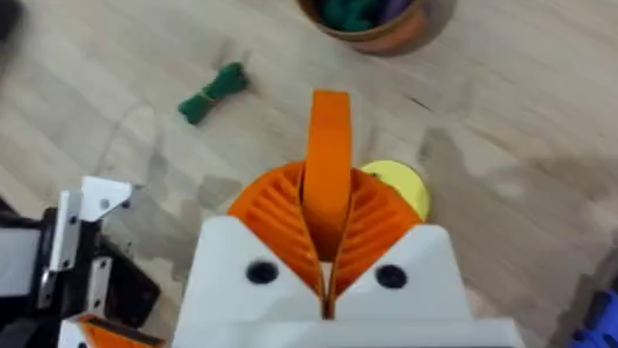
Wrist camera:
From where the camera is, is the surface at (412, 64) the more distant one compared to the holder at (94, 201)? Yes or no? Yes
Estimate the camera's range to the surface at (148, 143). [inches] It's 23.1 in away.
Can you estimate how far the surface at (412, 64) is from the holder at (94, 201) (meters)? ~0.353 m
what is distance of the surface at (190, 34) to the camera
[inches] Close to 22.4 in.
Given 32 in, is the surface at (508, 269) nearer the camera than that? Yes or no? Yes
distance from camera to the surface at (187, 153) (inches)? Maybe 22.2 in.
